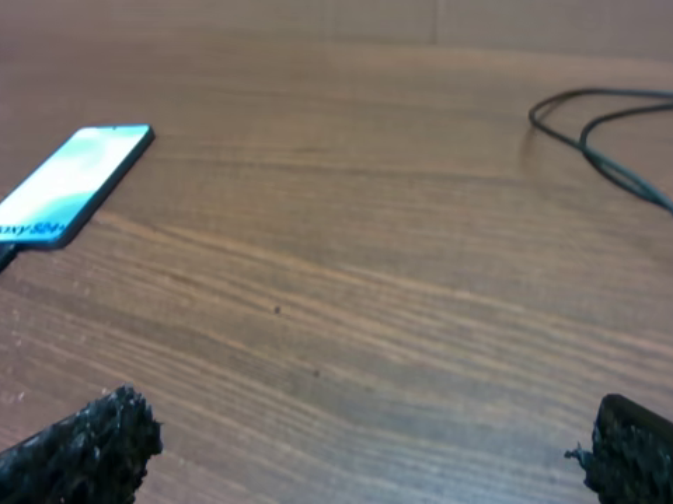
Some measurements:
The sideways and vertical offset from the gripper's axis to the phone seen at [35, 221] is 10 in to the left and 2 in down.
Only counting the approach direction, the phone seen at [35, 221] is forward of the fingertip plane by 9 in.
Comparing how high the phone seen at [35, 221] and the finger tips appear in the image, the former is higher.
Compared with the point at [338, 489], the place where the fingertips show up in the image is higher.
